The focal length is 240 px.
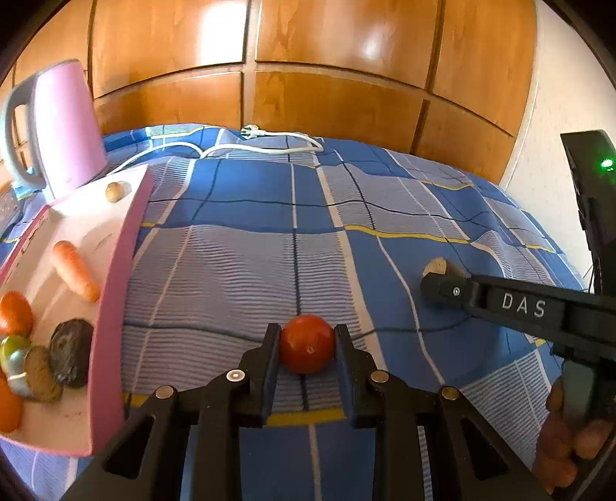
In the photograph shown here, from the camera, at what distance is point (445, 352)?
0.428ft

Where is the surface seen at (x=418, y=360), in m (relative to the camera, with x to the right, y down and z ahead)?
(0.069, 0.057, 0.126)

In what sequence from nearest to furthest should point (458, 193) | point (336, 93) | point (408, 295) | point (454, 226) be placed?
point (408, 295) → point (454, 226) → point (458, 193) → point (336, 93)

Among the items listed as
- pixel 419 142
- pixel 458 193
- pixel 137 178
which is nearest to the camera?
pixel 137 178

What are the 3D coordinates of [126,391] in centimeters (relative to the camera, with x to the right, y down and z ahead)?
(-9.8, 6.7, 8.8)

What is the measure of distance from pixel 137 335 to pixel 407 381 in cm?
16.3

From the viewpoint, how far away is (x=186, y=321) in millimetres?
129

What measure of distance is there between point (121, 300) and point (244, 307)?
0.293 feet

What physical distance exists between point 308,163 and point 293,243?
0.186 metres

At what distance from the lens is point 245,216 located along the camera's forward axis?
0.217 meters

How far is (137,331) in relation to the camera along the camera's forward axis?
0.116m

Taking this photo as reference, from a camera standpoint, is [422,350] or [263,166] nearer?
[422,350]

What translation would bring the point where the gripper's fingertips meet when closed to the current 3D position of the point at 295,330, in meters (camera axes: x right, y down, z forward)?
(-0.005, -0.005, -0.020)

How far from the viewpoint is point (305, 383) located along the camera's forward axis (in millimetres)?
113

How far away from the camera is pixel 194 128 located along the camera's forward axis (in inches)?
14.87

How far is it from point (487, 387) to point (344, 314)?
116 mm

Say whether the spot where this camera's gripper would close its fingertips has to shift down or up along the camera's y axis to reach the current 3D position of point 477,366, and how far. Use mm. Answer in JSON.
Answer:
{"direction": "down", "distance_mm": 33}

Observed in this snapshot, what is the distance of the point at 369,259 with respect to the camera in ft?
0.634

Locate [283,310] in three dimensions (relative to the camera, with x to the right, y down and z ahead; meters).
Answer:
(-0.014, 0.026, 0.145)

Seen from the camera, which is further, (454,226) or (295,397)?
(454,226)

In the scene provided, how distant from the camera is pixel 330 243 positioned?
7.96 inches

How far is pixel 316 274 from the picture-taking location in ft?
0.566

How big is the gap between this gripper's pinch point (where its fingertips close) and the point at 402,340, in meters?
0.063

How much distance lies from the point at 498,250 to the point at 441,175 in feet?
0.867

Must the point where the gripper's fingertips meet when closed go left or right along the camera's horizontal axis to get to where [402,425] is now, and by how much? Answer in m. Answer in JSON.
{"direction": "right", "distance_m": 0.027}

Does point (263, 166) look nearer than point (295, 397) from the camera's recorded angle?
No

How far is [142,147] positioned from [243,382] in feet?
1.683
